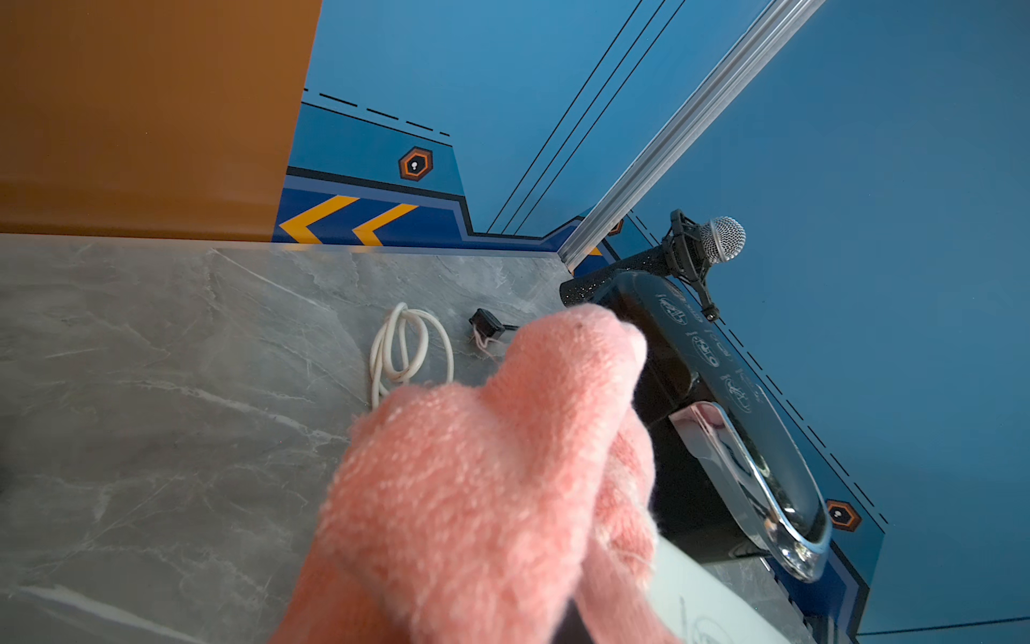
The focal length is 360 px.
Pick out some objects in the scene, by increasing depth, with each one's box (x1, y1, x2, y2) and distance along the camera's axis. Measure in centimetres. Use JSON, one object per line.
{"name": "white coiled cable", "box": [370, 302, 454, 409], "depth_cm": 37.7}
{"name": "black microphone", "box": [560, 210, 746, 321], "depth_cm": 41.7}

